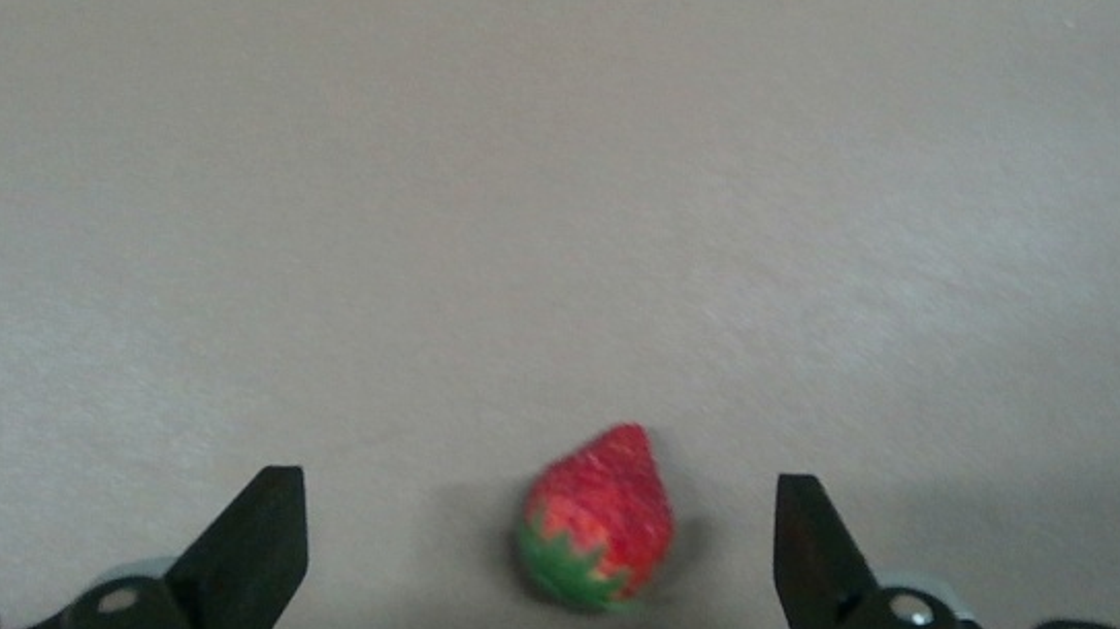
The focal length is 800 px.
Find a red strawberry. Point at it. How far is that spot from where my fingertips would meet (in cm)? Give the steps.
Where the fingertips would meet: at (542, 519), depth ≈ 16.4 cm
Red strawberry: at (597, 518), depth ≈ 15.5 cm
Forward = object depth - fingertip depth = 15.5 - 16.4 = -0.9 cm
Right of the fingertips ≈ 1.1 cm
Down from the fingertips ≈ -0.4 cm
Straight-line distance = sqrt(forward^2 + right^2 + down^2) = sqrt((-0.9)^2 + 1.1^2 + (-0.4)^2) = 1.5 cm
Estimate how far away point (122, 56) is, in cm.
21.8
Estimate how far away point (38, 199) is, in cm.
20.4
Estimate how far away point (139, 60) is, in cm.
21.7
